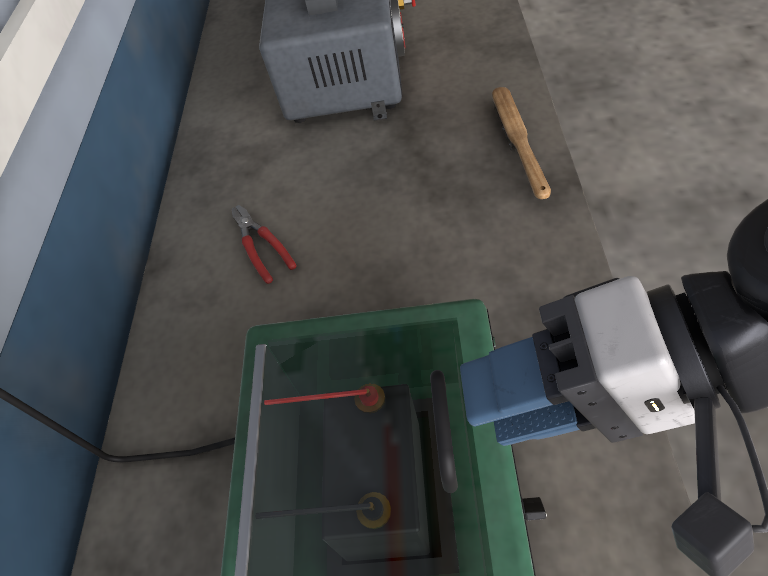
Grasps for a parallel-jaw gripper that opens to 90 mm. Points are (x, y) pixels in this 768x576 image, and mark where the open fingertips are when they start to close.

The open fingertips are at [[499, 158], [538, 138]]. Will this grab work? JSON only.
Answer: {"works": true}

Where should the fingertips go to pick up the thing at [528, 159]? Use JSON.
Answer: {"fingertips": [[504, 153], [533, 147]]}

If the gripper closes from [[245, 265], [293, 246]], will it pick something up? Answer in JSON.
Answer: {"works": true}

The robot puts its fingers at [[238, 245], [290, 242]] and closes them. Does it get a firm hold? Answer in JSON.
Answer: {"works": true}

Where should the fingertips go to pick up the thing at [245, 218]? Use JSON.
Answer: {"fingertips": [[239, 253], [277, 231]]}

